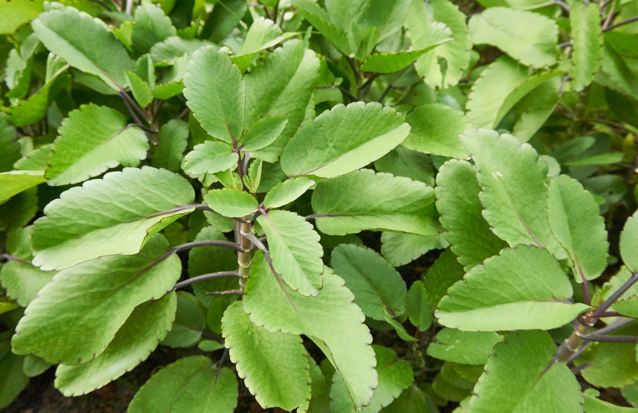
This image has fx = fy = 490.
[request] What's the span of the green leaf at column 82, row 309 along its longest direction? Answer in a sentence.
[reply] It comes to about 5.2 inches.
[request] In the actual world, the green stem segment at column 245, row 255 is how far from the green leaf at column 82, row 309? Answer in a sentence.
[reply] My estimate is 4.7 inches.
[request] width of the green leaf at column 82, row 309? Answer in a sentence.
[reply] That'd be about 2.3 inches.
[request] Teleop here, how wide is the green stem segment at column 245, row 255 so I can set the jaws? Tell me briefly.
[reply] Somewhere near 0.5 inches.
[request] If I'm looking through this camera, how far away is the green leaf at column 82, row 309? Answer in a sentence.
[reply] It's roughly 13.6 inches from the lens.
